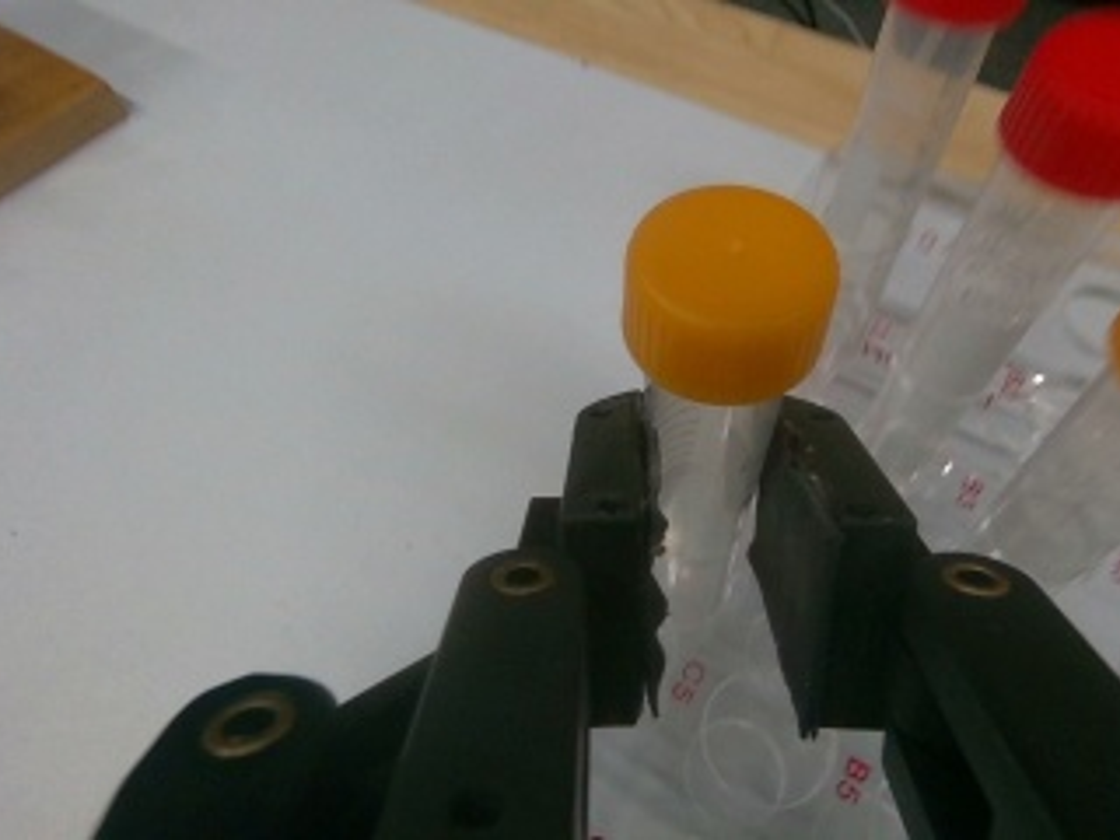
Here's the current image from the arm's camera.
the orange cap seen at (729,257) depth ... 2 inches
